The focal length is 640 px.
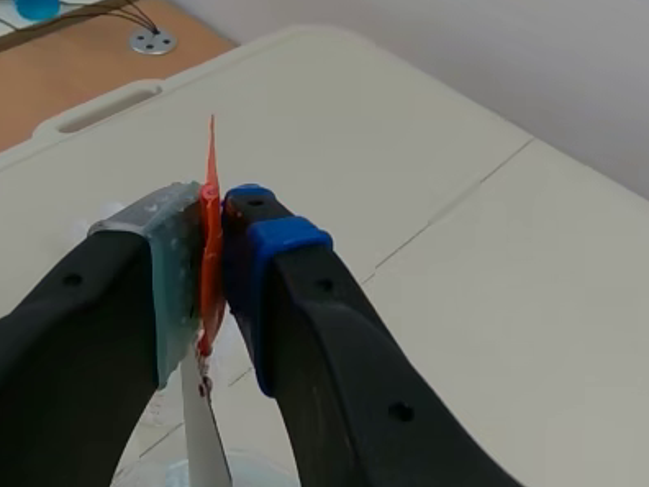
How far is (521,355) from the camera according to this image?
44.0 centimetres

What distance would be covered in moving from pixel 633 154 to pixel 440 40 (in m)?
0.252

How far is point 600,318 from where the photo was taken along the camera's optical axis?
0.468 meters

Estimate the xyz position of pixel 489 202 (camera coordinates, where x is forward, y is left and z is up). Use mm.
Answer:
(531, -133, 34)

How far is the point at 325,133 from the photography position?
1.840 ft

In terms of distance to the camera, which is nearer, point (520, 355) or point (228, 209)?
point (228, 209)

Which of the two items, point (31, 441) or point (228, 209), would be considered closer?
point (31, 441)

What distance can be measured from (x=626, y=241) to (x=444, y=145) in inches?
6.48

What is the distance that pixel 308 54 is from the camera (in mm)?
637

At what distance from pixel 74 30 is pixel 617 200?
0.845 meters

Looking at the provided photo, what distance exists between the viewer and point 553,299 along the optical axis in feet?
1.553

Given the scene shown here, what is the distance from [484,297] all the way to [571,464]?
12.1 centimetres

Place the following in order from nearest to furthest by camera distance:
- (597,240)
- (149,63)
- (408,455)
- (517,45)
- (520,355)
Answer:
(408,455) < (520,355) < (597,240) < (517,45) < (149,63)

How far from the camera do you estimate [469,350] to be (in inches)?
17.17

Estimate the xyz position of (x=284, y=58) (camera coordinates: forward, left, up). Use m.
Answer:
(0.627, 0.040, 0.185)

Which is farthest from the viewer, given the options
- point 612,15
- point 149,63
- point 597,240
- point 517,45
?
point 149,63

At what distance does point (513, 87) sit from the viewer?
73.7cm

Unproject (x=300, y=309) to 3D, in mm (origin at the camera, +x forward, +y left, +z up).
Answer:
(87, 3, -9)

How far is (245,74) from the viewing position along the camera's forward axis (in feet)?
1.975

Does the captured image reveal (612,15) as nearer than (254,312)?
No

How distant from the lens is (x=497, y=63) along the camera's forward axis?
2.409 ft

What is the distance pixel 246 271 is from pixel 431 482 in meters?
0.056

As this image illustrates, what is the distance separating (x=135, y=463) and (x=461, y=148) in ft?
1.226
